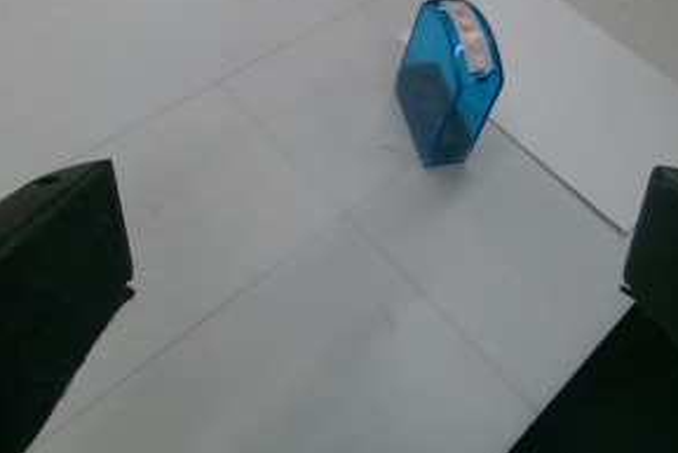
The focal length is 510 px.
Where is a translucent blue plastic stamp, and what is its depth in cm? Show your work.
Pixel: (446, 85)
Opposite edges: (423, 162), (473, 5)
Apparent size = √((473 − 423)² + (162 − 5)²) = 165 px
Actual size ≈ 6.6 cm
Distance = focal length × actual size ÷ apparent size = 510 × 6.6 ÷ 165 = 20.4 cm
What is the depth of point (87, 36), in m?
0.24
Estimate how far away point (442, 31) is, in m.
0.20
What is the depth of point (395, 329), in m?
0.19
